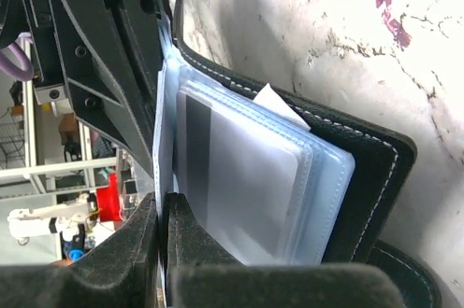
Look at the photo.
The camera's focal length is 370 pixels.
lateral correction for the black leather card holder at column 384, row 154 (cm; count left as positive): -6
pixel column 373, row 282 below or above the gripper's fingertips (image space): below
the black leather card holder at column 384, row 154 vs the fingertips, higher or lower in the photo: higher
